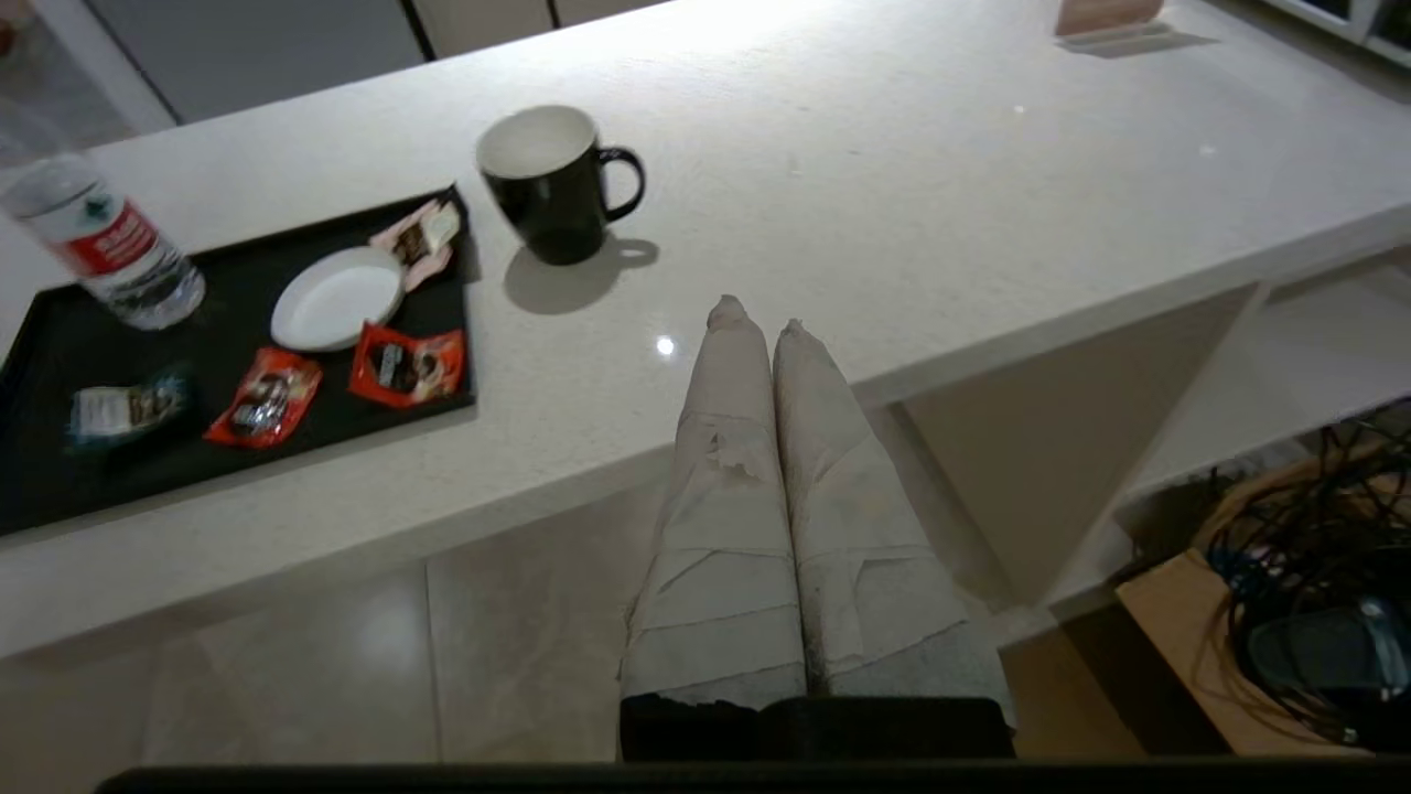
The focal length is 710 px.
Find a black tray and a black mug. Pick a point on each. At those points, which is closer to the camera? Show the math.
Black tray: pixel (67, 342), depth ~ 55.2 cm
Black mug: pixel (555, 182), depth ~ 48.3 cm
Compare the depths: 48.3 < 55.2
Closer to the camera: black mug
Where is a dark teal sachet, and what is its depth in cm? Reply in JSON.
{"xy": [115, 408], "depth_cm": 48.5}
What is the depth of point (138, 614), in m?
0.41
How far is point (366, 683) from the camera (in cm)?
121.3
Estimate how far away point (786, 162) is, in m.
0.62
